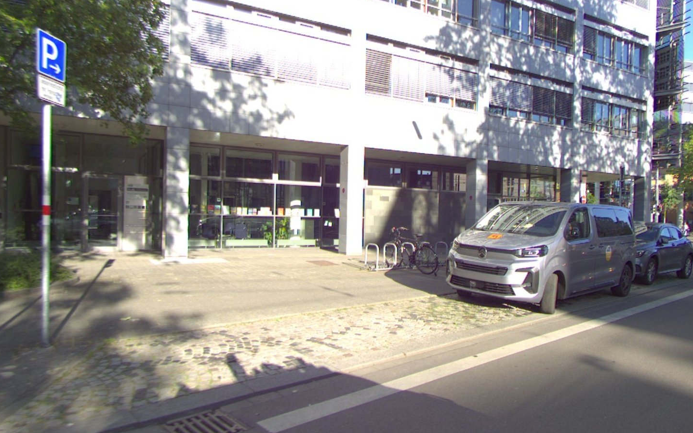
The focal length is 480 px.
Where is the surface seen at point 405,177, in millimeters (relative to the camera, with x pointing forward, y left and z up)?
(23827, -2903, 1882)

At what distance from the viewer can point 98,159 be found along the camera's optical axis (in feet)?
69.4

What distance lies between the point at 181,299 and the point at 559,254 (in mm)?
6231

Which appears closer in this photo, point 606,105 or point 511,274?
point 511,274

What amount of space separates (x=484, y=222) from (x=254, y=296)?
4599 millimetres

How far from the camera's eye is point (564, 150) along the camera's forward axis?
867 inches

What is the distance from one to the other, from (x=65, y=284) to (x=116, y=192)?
7.37 metres

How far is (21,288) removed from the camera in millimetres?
7544

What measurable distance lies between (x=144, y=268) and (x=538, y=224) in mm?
8511

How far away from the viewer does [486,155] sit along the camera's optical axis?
64.6ft

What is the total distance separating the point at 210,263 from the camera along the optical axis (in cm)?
1250

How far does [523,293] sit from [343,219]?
31.2 ft

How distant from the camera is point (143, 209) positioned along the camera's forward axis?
15.6 m

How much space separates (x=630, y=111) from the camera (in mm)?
24964

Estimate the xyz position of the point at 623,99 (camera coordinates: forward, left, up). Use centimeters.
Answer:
(2425, -1376, 557)

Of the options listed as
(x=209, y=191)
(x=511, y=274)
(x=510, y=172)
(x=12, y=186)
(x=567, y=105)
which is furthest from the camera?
(x=510, y=172)

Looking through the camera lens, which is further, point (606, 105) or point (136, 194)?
point (606, 105)

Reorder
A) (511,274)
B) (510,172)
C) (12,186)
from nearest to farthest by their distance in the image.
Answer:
1. (511,274)
2. (12,186)
3. (510,172)

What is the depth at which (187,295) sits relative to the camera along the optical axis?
7.91 metres

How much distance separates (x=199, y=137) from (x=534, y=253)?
38.0 feet

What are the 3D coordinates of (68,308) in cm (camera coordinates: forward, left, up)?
(674, 400, -126)

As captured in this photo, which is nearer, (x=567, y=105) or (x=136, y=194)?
(x=136, y=194)

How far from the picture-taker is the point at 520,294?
776 cm
